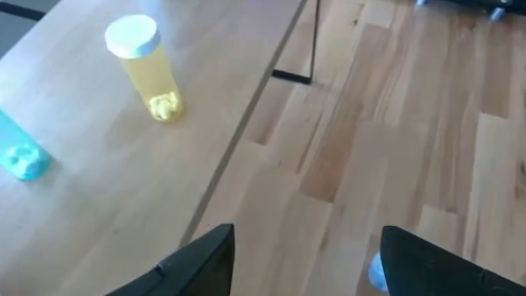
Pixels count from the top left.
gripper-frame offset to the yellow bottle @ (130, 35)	Left 89 millimetres, up 66 millimetres, forward 93 millimetres
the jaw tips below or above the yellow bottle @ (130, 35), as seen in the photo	Below
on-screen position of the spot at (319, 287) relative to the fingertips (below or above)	Below
